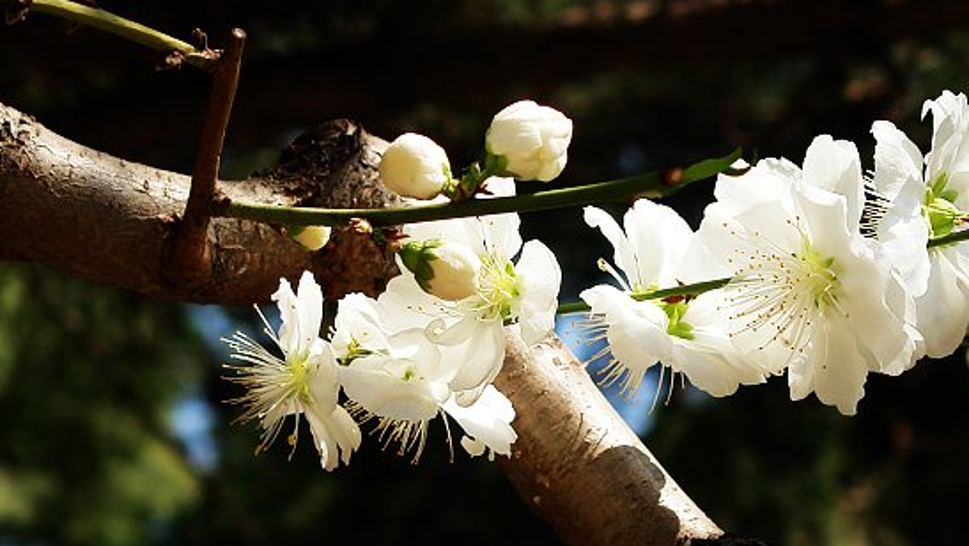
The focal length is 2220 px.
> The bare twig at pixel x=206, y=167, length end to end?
approx. 4.0 centimetres
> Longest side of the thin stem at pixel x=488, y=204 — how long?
approx. 7.4 centimetres
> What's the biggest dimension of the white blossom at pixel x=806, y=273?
approx. 4.2 centimetres
